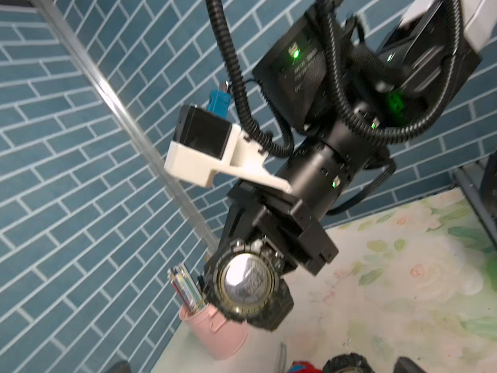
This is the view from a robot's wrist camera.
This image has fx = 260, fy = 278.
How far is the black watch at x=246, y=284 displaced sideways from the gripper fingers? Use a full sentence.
The horizontal offset in the image from the tool tip to the black watch at x=246, y=284 is 1.1 cm to the left.
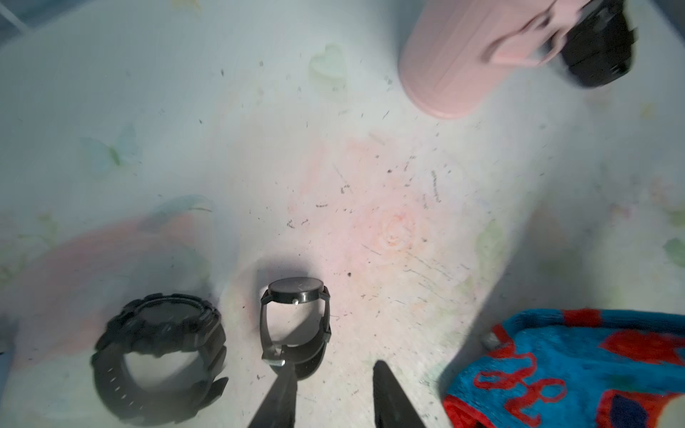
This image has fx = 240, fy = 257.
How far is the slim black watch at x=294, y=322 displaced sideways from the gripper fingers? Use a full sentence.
The horizontal offset in the image from the tool tip to the slim black watch at x=294, y=322 is 3.2 cm to the left.
